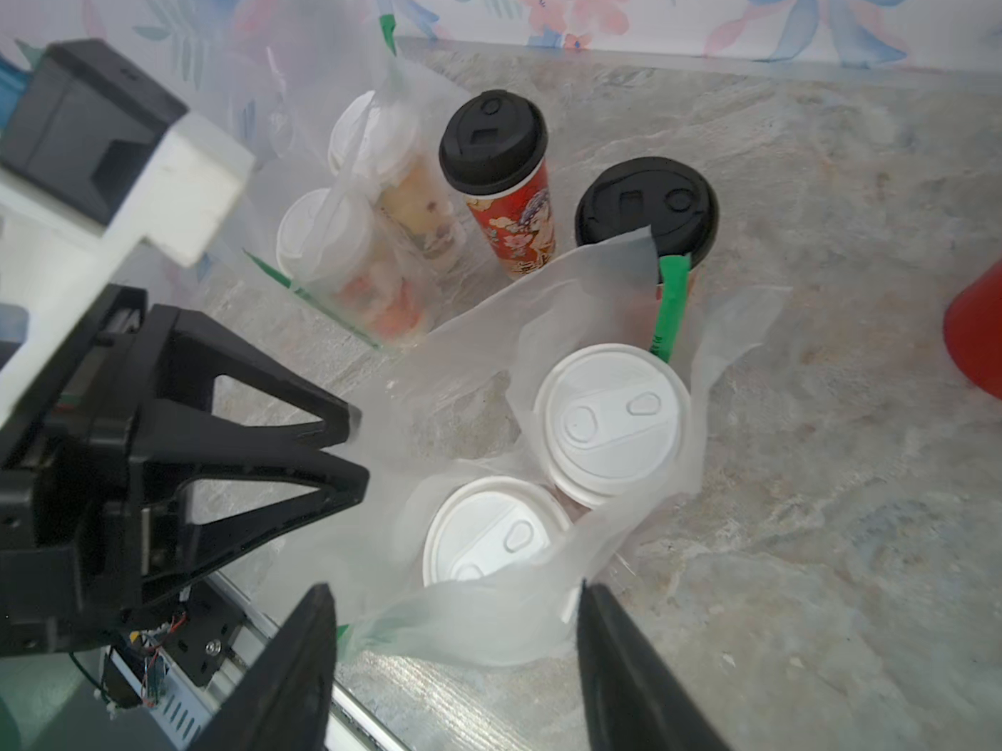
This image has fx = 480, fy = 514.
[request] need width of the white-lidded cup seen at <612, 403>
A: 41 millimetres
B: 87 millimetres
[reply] B
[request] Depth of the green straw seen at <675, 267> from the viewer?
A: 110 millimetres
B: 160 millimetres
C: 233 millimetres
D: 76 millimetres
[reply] C
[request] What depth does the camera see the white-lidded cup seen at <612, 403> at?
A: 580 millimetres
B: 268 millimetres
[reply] B
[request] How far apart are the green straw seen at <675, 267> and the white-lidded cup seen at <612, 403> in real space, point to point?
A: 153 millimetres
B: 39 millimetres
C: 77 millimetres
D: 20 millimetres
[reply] C
